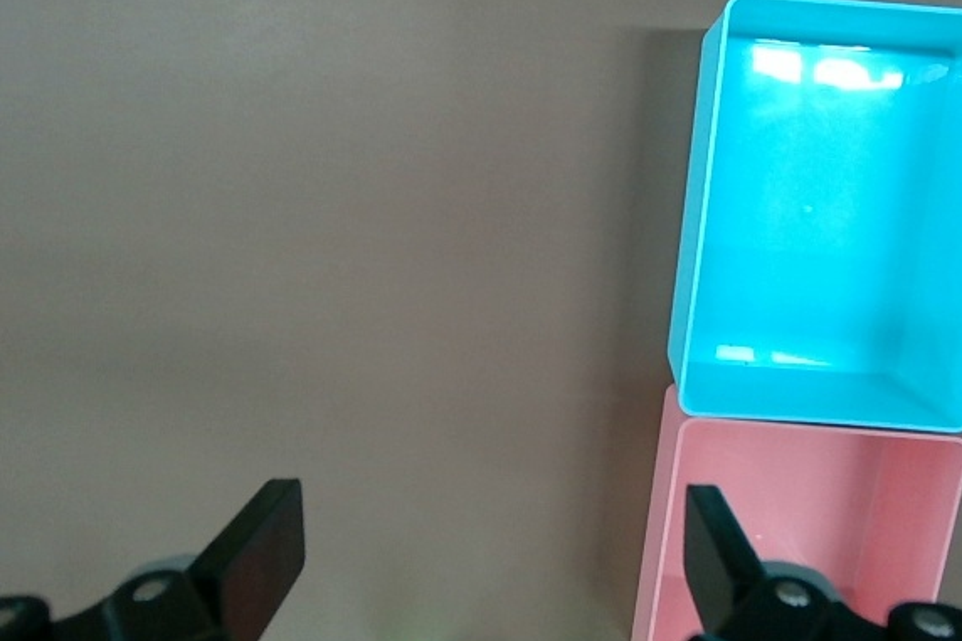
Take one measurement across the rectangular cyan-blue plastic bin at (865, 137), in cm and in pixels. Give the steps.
Actual size ≈ 32.0 cm
Opposite edges: (836, 423), (883, 4)
Apparent size = √((883 - 836)² + (423 - 4)²) = 422 px
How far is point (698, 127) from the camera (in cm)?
53.5
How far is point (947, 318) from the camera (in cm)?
54.3
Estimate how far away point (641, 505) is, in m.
0.639
